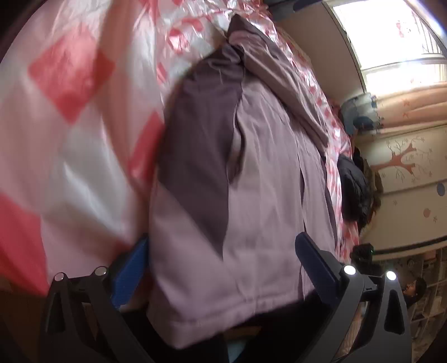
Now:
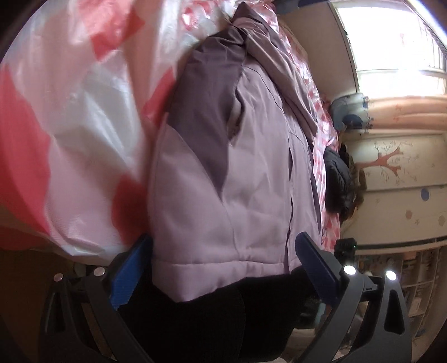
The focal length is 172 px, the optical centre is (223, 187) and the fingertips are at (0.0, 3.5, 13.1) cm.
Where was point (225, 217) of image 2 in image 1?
[226, 272]
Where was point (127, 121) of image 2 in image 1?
[111, 185]
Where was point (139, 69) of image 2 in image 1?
[116, 122]
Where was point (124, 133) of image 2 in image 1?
[110, 198]
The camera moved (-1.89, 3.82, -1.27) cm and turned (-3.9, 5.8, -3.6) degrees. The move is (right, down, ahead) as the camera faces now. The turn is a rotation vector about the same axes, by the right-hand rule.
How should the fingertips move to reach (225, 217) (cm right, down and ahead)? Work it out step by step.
Same point in image 1: (226, 272)
Lens distortion: too large to triangulate
Estimated depth ≈ 14.7 cm
Right of the camera = (x − centre x) × depth ÷ focal length = (225 − 223) × 14.7 ÷ 172 = 0.2 cm
Down from the camera = (y − centre y) × depth ÷ focal length = (217 − 187) × 14.7 ÷ 172 = 2.6 cm
Offset = (right, down, depth) − fingertips = (0.2, 2.6, 14.7) − (0.0, 3.5, 13.1) = (0.2, -0.9, 1.6) cm
If I closed now, would that point be between the fingertips? no
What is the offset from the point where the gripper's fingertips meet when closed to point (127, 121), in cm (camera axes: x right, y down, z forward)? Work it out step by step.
Same point in image 1: (111, 185)
Lens distortion: too large to triangulate
Estimated depth ≈ 11.4 cm
Right of the camera ≈ -7.6 cm
Down from the camera ≈ -5.3 cm
Offset = (right, down, depth) − fingertips = (-7.6, -5.3, 11.4) − (0.0, 3.5, 13.1) = (-7.6, -8.8, -1.7) cm
If I closed now, would that point be between the fingertips? no
